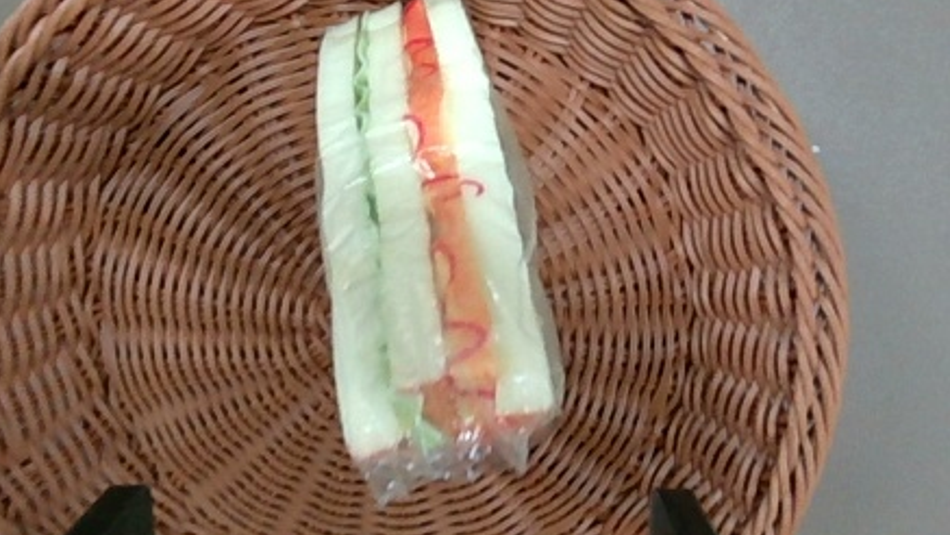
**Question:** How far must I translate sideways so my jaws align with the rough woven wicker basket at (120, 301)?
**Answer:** Roughly 0.114 meters to the left.

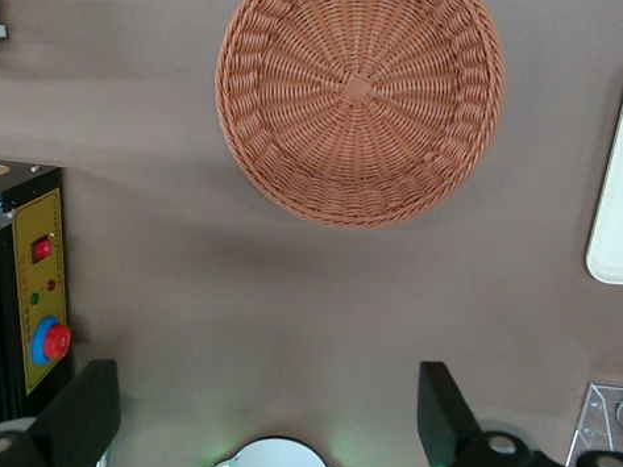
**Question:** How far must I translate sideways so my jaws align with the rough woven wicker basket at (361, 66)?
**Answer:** Roughly 0.070 meters to the right.

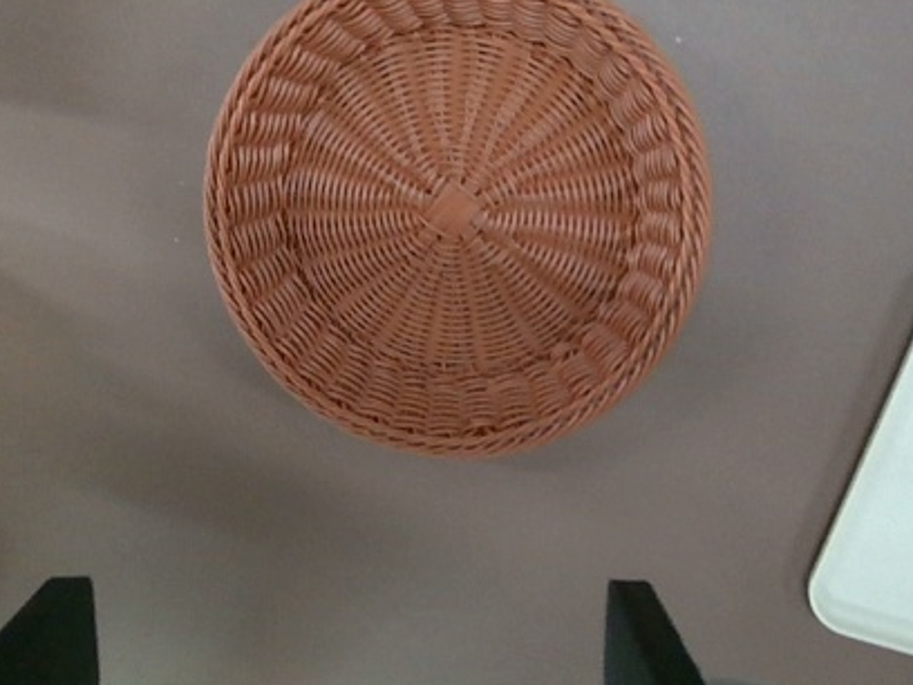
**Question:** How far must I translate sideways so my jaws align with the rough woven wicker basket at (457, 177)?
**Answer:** Roughly 0.036 meters to the right.

